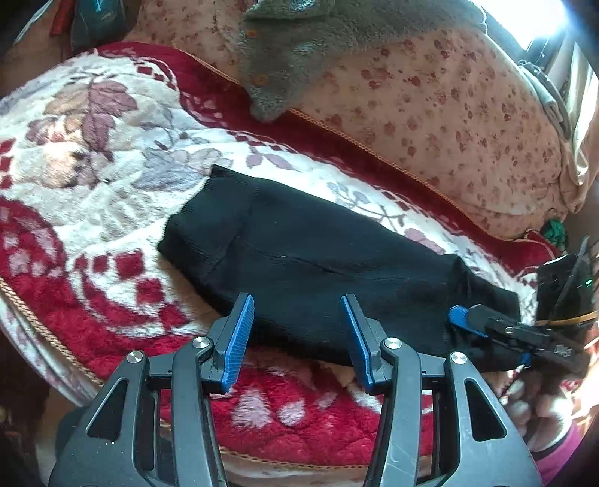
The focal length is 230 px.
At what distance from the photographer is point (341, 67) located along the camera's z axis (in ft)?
1.208

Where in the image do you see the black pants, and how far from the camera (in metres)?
(318, 254), 0.183 metres

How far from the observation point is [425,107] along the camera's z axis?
0.386 metres

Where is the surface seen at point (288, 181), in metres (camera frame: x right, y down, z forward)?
(-0.010, -0.082, 0.288)

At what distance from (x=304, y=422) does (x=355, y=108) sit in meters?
0.497

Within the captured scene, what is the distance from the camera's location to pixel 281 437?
122 mm

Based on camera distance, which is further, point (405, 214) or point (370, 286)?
point (405, 214)

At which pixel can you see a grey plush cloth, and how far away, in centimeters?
[292, 56], 31.9 centimeters

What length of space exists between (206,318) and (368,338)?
123mm

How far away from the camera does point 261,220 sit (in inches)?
7.27

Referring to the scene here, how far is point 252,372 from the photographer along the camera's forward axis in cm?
14.2

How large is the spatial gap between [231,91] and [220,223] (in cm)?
35.6

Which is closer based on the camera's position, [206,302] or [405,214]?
[206,302]

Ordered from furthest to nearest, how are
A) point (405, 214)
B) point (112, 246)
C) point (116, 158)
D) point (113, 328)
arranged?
1. point (405, 214)
2. point (116, 158)
3. point (112, 246)
4. point (113, 328)

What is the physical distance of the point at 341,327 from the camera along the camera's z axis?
0.474 ft

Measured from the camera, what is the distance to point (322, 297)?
0.159 metres

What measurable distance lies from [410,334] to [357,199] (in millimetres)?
206

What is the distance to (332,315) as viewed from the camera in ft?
0.491

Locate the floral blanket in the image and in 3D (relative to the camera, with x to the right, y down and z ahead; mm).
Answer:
(112,187), at (-217, -68, 201)

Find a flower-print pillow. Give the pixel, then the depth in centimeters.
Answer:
(431, 112), 38.9 centimeters

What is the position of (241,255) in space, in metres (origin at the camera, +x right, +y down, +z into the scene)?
(-0.039, 0.007, 0.161)
